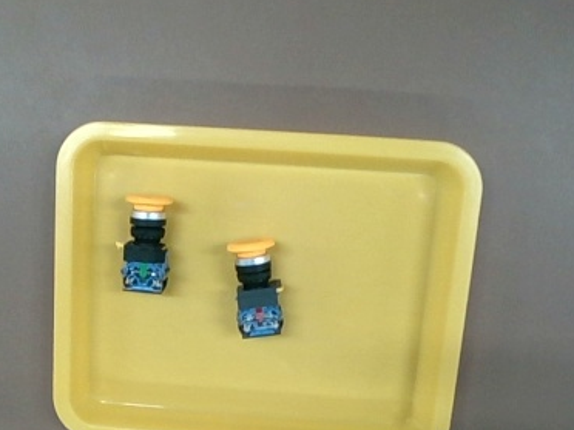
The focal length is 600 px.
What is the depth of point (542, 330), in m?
0.499
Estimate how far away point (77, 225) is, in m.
0.488
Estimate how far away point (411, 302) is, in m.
0.502
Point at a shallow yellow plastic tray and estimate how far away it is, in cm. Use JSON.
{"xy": [369, 216], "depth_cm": 49.2}
